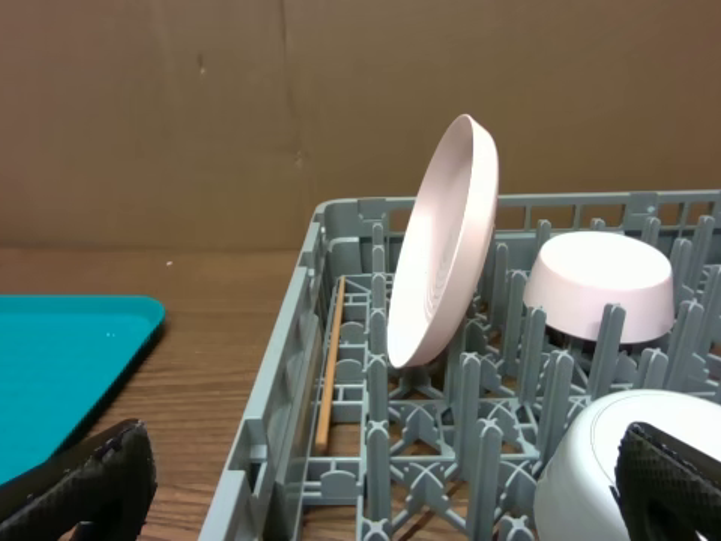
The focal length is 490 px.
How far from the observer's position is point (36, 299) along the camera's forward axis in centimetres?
52.0

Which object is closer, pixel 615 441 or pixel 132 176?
pixel 615 441

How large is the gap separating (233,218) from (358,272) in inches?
8.51

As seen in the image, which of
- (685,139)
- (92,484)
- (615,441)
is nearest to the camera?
(92,484)

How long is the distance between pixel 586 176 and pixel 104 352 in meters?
0.555

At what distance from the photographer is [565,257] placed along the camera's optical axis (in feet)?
1.256

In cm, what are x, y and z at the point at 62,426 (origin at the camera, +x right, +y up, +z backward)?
(-21.9, -11.5, -36.8)

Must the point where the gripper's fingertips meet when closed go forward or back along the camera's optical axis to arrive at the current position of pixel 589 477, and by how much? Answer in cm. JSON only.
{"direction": "forward", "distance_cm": 8.9}

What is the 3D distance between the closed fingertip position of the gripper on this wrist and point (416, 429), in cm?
23.1

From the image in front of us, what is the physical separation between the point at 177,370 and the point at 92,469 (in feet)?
1.212

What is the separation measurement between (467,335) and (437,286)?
8.0cm

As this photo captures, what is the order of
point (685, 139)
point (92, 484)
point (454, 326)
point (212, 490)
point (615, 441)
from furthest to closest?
point (685, 139) → point (212, 490) → point (454, 326) → point (615, 441) → point (92, 484)

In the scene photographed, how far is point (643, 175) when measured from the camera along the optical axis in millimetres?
569

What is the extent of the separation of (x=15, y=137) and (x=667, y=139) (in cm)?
80.0

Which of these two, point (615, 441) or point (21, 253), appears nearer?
point (615, 441)

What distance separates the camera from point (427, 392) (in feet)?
1.168

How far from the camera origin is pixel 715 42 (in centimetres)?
50.3

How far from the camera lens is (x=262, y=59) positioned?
0.555m

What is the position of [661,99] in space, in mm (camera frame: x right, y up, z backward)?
(342, 193, -532)

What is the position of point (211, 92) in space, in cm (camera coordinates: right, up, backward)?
(-17.4, 20.9, -57.7)

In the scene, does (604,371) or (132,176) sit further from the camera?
(132,176)

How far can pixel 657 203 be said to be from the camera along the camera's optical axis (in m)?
0.477

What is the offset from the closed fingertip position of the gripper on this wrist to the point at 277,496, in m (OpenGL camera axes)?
(-0.042, -0.068, -0.128)

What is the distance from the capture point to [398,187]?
23.72 inches

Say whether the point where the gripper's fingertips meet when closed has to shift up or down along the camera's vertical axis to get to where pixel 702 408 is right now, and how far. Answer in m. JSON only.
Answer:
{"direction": "down", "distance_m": 0.028}

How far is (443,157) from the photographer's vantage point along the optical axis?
15.00 inches

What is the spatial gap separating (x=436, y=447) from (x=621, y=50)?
18.60 inches
